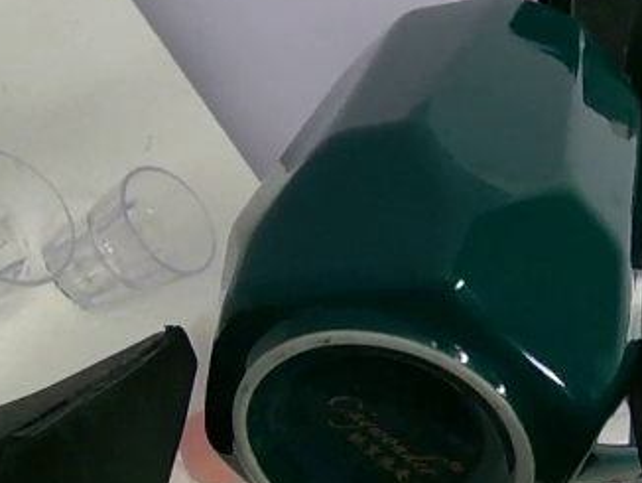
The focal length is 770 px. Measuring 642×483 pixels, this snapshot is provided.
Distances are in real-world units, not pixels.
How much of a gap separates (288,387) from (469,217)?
0.115 feet

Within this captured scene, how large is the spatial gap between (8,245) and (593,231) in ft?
1.622

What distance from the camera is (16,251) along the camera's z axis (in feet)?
1.786

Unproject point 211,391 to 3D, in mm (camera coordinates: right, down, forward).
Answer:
(-16, 22, 117)

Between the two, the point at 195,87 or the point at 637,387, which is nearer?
the point at 637,387

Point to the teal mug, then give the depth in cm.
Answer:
[442, 314], 9.8 cm

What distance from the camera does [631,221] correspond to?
0.426ft

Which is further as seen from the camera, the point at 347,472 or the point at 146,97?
the point at 146,97

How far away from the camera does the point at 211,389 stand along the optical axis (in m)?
0.117

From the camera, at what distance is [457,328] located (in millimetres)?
98

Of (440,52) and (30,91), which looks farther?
(30,91)

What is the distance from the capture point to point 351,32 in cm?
79.9

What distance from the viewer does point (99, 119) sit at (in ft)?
2.252

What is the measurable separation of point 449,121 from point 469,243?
0.096 feet

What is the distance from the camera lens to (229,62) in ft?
2.805

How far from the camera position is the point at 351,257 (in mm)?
105

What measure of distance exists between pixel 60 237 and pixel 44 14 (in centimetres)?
21.7

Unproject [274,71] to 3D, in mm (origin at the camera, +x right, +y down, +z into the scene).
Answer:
(-46, -180, 843)
